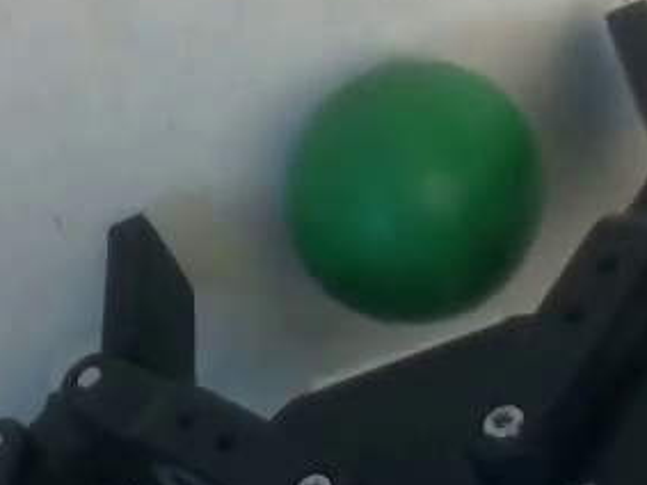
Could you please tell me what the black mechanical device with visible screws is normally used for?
Gripping and picking up objects
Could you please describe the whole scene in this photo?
A smooth green ball rests on a plain, pale surface. Black gripper parts with visible screws extend along the bottom and right edges of the view, around the ball. The image is somewhat blurry, and soft shadows fall on the surface.
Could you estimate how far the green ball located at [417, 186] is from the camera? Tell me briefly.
216 millimetres from the camera.
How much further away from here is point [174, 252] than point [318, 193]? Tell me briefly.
Around 38 millimetres deeper.
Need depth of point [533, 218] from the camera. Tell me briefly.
Looks like 229 millimetres.
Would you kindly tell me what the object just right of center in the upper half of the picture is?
It is a green ball.
